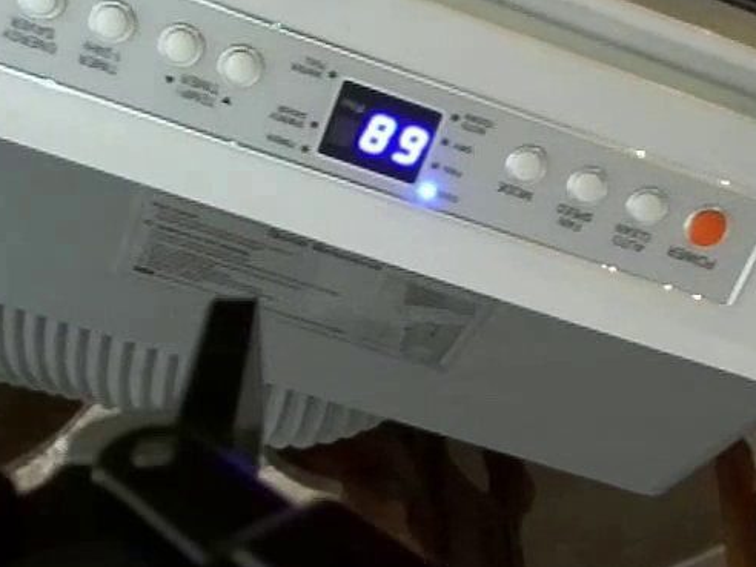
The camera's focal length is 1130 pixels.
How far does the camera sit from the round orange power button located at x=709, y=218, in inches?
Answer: 17.4
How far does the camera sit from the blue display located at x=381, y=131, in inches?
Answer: 16.7
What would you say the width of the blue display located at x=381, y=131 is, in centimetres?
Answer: 4.0
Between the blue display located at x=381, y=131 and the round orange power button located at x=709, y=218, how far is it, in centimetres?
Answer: 13.4
